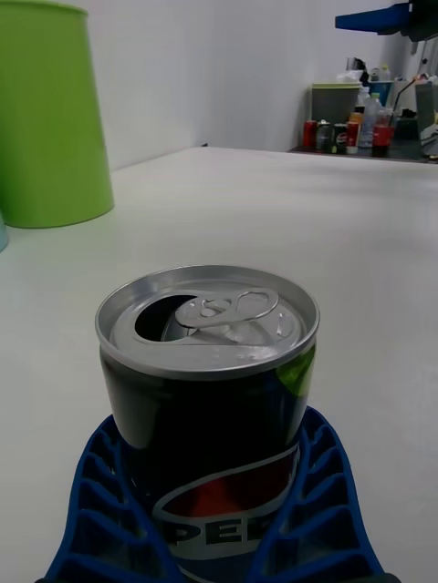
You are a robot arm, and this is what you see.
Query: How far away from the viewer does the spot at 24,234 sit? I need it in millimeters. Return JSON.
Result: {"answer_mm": 424}
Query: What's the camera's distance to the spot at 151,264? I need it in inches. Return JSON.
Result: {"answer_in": 13.7}
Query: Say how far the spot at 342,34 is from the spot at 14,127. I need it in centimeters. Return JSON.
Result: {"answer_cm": 188.6}
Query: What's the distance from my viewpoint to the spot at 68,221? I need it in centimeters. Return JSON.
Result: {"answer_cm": 44.6}
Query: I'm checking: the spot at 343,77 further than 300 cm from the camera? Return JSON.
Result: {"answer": false}
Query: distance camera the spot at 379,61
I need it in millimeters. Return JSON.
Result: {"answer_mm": 2451}
